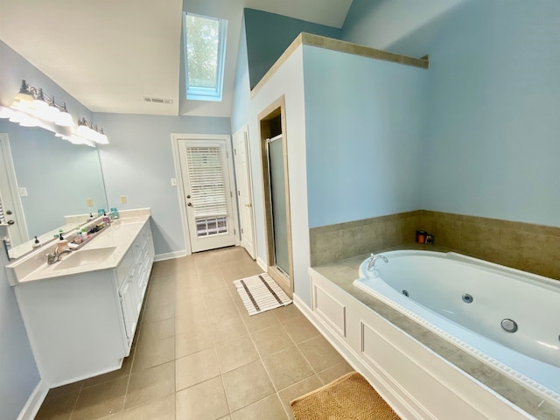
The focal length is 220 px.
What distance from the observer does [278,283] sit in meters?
2.69

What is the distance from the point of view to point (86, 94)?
2.53 metres

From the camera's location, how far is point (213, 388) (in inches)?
56.8

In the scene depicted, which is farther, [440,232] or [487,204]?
[440,232]

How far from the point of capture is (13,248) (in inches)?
53.6

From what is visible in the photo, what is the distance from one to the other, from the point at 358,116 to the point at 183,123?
9.32 ft

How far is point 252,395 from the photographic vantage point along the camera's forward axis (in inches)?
54.5

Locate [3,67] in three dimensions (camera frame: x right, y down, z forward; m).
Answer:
(-1.85, -0.95, 1.48)

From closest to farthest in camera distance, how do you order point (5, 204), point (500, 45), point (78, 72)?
point (5, 204), point (500, 45), point (78, 72)

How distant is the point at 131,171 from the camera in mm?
3350

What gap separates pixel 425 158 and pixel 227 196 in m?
3.03

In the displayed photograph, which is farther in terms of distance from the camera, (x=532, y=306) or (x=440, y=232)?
(x=440, y=232)

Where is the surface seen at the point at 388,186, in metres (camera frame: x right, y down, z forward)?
(1.07, -0.23, 2.18)

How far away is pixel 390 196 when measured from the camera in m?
2.22

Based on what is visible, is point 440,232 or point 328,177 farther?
point 440,232

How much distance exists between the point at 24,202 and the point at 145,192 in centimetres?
199

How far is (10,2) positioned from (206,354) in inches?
104

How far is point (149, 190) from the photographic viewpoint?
11.4ft

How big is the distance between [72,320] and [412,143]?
3168 millimetres

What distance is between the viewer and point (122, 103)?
9.57 feet

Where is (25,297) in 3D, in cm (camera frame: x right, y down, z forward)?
(-156, 54, 136)

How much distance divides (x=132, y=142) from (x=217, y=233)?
1.94 m

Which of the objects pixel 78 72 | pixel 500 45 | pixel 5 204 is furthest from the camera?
pixel 78 72
